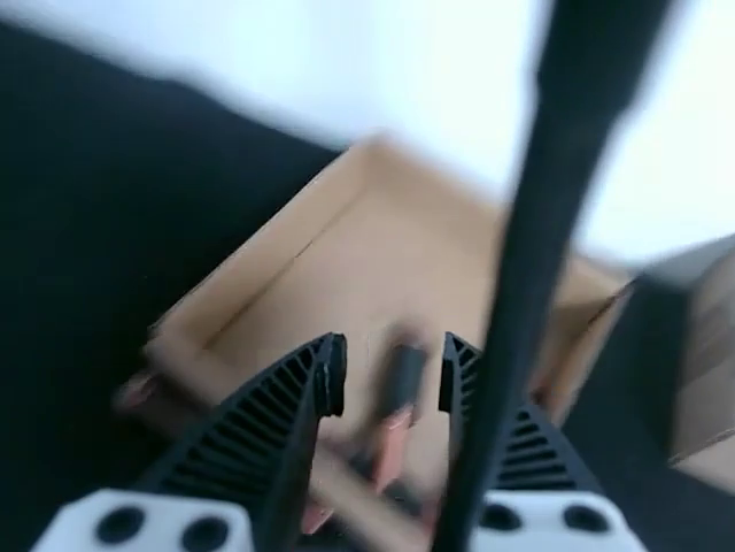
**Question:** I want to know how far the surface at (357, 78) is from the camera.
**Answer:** 29.8cm.

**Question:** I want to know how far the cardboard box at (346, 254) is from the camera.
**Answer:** 29.5cm.

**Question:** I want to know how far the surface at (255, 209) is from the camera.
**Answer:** 30.3cm.

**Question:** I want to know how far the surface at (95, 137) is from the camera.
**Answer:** 31.5cm.

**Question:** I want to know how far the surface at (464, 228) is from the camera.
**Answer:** 29.6cm.

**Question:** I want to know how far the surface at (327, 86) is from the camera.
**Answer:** 31.0cm.

